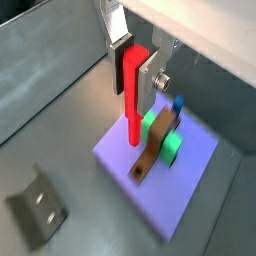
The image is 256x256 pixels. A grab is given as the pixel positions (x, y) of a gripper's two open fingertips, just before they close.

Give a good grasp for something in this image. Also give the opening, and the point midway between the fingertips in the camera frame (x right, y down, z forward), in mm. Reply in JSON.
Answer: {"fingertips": [[45, 197], [57, 184]], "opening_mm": 34, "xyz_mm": [-182, 118, 386]}

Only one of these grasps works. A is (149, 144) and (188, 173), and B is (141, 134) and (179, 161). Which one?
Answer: B

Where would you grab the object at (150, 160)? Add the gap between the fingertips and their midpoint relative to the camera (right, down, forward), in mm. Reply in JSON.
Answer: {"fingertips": [[147, 128], [177, 159]], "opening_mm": 84, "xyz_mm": [80, 26, 344]}

